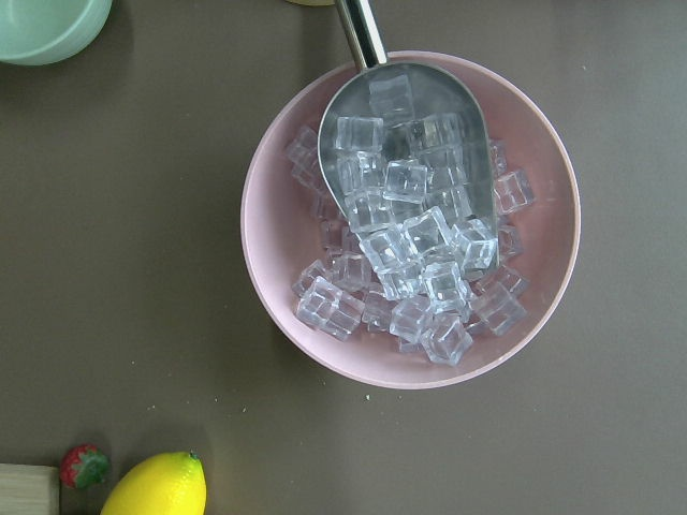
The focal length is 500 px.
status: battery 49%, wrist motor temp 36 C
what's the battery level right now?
Battery is at 49%.
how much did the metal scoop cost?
I can't tell the scoop's price from a photo.
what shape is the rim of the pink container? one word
Round
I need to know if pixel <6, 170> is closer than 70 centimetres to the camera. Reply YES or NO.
YES
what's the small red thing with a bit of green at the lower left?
It looks like a strawberry.
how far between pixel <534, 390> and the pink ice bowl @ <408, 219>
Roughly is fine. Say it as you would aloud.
nineteen centimetres
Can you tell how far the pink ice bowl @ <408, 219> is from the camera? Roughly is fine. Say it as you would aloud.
thirty centimetres
